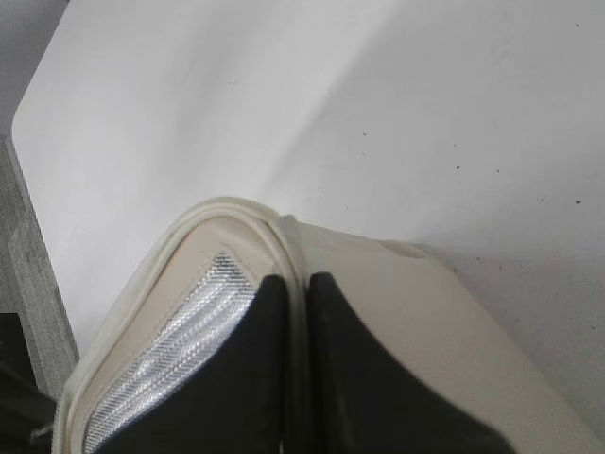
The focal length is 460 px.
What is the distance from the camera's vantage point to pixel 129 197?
429mm

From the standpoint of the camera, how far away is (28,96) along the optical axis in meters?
0.62

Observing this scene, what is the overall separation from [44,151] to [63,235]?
0.12m

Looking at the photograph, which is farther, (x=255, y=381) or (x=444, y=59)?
(x=444, y=59)

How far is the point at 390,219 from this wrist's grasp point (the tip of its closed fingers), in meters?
0.14

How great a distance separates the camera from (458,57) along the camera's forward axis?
23.4 centimetres

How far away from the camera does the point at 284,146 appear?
0.31m

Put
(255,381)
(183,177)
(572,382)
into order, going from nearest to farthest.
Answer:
(255,381), (572,382), (183,177)

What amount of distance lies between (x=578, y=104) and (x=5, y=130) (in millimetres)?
735

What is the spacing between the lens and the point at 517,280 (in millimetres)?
212

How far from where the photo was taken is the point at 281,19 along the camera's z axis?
0.31 meters

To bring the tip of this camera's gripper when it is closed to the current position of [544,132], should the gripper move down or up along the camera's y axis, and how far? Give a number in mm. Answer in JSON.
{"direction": "up", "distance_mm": 60}

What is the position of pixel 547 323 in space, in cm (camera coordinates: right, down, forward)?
(10.6, 4.9, 20.3)

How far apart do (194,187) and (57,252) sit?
0.25 metres

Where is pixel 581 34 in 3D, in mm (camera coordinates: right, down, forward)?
(119, -75, 201)

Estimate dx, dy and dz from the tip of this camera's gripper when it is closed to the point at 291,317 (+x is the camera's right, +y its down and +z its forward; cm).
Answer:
(-0.2, -0.2, -1.9)

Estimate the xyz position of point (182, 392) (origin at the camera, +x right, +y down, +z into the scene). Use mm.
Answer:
(-18, 27, 69)

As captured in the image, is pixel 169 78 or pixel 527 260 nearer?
pixel 527 260

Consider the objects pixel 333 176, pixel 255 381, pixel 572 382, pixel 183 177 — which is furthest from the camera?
pixel 183 177

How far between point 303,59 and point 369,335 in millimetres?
245

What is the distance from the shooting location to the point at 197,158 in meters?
0.37

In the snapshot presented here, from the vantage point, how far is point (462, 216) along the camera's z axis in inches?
9.00

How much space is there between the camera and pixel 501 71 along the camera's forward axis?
22.1 centimetres

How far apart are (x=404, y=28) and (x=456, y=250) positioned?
12.2 centimetres

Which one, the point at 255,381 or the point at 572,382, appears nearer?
the point at 255,381

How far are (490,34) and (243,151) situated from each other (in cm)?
17.6

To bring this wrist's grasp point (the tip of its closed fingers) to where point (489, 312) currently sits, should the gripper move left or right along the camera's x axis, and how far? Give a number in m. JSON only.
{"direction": "right", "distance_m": 0.088}
